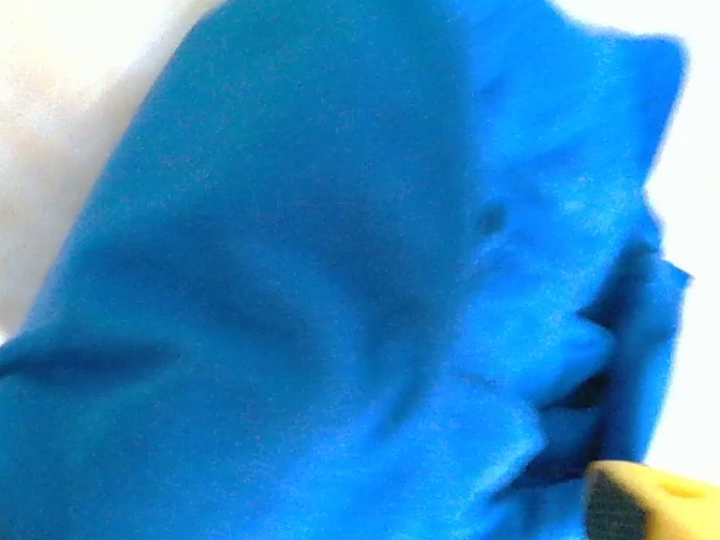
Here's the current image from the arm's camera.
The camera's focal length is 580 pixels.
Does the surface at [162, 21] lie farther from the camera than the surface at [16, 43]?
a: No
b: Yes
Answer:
b
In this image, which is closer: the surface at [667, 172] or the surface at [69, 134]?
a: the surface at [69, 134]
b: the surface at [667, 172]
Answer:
a
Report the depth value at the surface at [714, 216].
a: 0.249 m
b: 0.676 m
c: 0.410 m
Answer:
c
